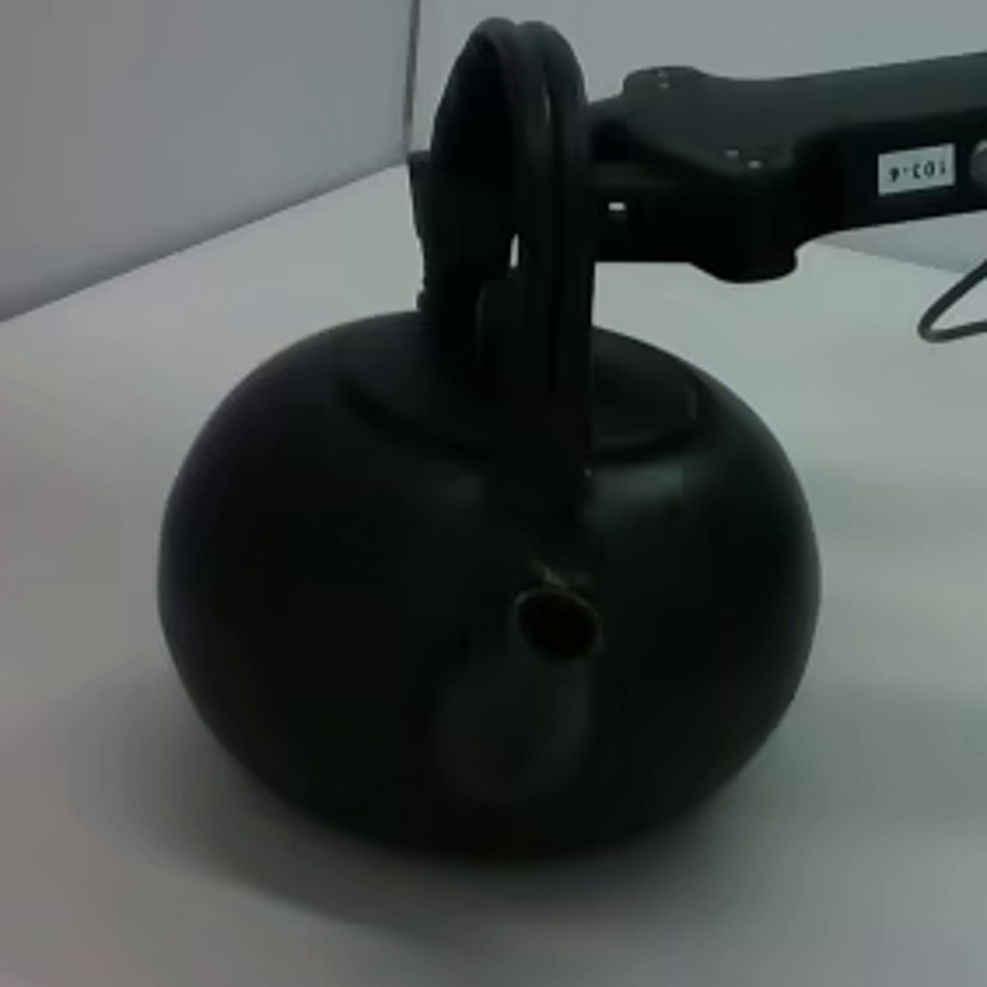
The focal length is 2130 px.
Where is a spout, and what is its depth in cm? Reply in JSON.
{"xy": [516, 698], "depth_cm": 37.9}
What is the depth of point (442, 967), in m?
0.387
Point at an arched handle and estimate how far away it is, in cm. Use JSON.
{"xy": [502, 183], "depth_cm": 40.4}
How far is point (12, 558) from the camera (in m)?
0.519
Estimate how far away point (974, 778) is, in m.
0.476
